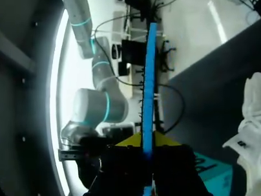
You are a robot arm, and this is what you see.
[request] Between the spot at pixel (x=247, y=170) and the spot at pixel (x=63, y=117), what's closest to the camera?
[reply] The spot at pixel (x=247, y=170).
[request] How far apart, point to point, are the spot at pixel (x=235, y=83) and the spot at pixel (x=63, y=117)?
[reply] 333.8 cm.
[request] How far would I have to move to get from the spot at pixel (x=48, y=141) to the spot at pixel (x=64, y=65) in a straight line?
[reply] 182.5 cm.
